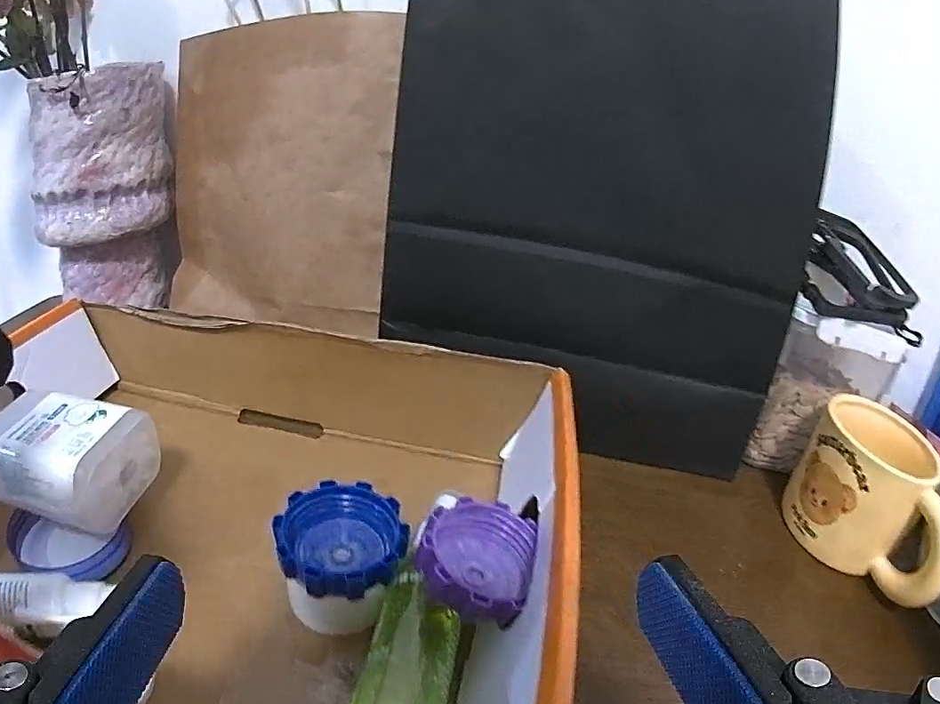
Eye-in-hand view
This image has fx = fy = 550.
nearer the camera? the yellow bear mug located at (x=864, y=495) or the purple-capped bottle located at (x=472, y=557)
The purple-capped bottle
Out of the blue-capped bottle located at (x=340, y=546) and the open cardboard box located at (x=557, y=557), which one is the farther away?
The blue-capped bottle
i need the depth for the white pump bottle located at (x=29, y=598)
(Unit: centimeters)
About 17.0 cm
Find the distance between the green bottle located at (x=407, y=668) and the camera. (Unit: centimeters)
About 17.0 cm
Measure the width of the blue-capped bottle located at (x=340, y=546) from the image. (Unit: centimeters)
About 5.2 cm
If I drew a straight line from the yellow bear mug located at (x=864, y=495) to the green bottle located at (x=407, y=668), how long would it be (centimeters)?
About 25.9 cm
